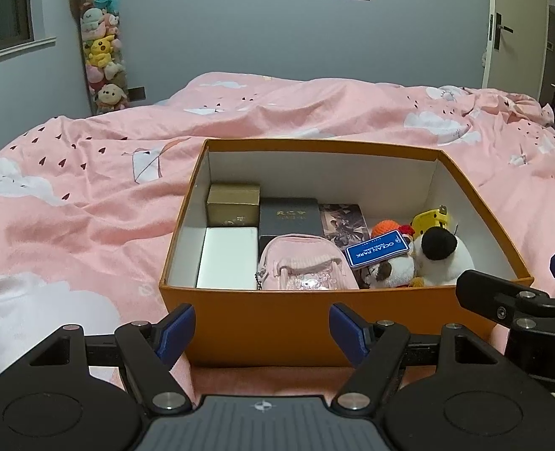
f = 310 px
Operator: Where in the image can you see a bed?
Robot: 51,227
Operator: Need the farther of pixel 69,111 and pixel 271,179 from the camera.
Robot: Pixel 69,111.
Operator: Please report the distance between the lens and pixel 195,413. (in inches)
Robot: 2.1 in.
